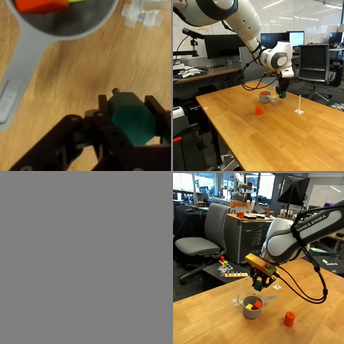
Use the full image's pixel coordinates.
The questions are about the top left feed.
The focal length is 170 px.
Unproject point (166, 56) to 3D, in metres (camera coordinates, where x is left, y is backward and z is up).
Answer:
(-0.097, -0.205, 0.035)

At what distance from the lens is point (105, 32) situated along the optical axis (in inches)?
7.52

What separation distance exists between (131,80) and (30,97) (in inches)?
4.68

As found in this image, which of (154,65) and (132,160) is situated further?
(154,65)

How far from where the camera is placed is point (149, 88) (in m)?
0.212

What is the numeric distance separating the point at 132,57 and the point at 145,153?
133mm

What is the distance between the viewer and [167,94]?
217 millimetres

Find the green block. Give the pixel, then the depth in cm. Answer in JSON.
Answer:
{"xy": [132, 118], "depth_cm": 13.2}

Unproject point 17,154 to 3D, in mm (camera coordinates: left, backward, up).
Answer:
(82, -213, -83)

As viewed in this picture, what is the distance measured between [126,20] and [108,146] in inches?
5.85

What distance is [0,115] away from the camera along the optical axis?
0.472 ft

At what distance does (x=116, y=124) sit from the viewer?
0.133 m

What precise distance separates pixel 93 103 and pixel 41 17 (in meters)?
0.108

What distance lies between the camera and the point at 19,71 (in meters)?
0.133

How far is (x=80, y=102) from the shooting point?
0.679 ft

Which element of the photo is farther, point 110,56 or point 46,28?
point 110,56

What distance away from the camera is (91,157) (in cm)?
22.6

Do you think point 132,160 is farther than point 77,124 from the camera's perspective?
No
